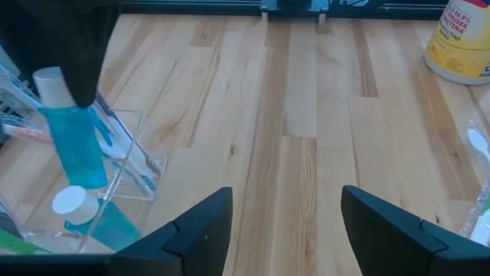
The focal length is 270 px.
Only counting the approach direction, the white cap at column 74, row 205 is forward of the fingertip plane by sixty-nine millimetres.
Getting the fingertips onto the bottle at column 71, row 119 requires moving one hundred forty millimetres to the left, eleven millimetres up and seventy-eight millimetres forward.
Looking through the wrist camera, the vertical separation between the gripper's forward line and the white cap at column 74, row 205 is fifty millimetres down.
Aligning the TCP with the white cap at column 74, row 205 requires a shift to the left.
